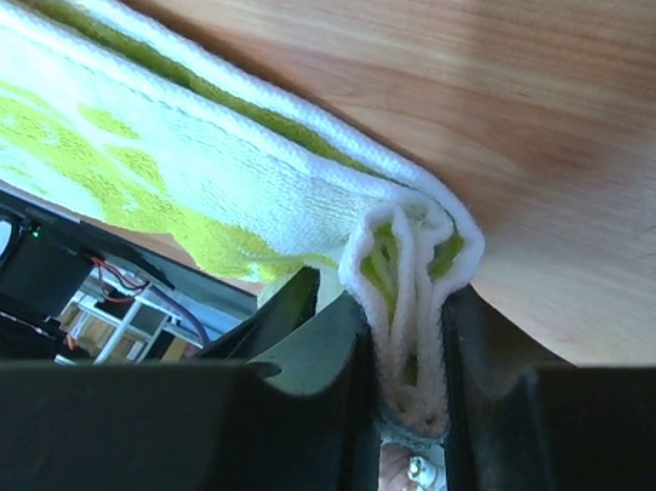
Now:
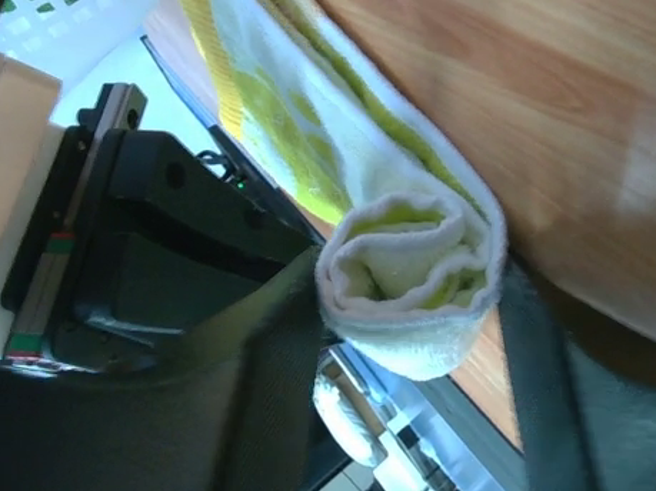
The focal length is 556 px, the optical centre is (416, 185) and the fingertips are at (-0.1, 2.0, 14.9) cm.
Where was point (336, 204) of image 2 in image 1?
[170, 215]
